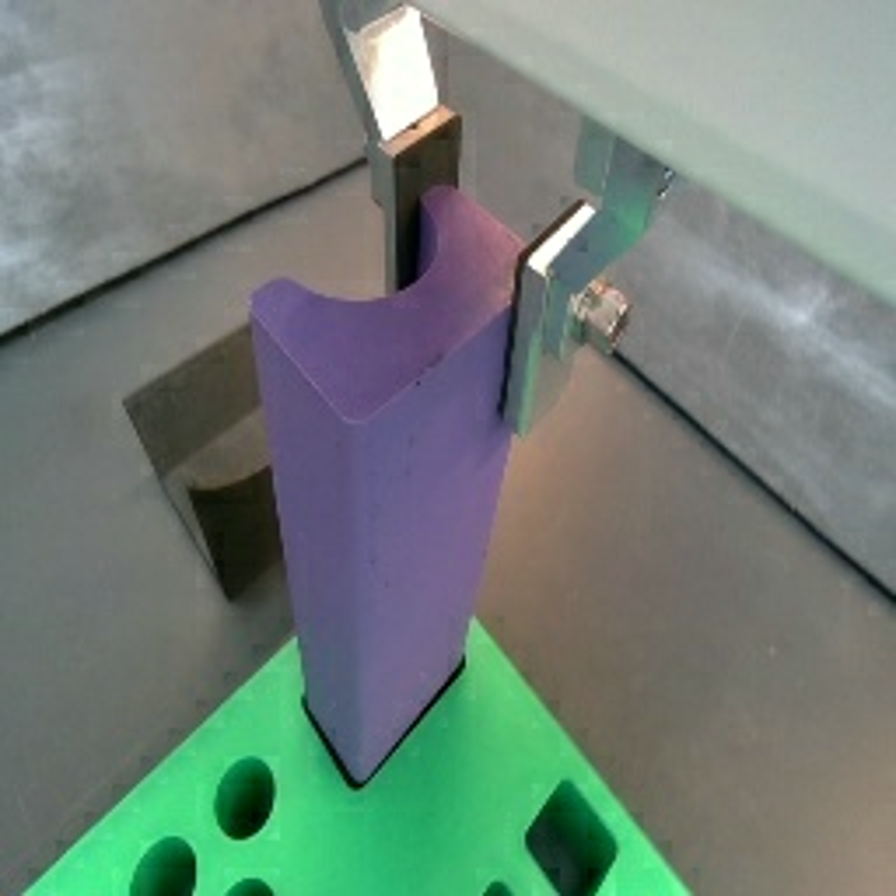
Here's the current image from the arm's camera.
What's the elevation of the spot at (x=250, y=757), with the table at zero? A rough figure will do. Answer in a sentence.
Relative to the table, the height of the spot at (x=250, y=757) is 5 cm.
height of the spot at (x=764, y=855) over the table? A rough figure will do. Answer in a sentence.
Relative to the table, the height of the spot at (x=764, y=855) is 0 cm.
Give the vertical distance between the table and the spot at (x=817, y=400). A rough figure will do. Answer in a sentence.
Measured up from the table, the spot at (x=817, y=400) is at 4 cm.
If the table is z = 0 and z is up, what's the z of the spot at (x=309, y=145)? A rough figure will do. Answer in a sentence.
Relative to the table, the height of the spot at (x=309, y=145) is 2 cm.
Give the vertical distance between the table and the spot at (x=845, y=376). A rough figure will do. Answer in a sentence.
The spot at (x=845, y=376) is 5 cm above the table.
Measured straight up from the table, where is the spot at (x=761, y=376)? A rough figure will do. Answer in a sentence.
The spot at (x=761, y=376) is 4 cm above the table.
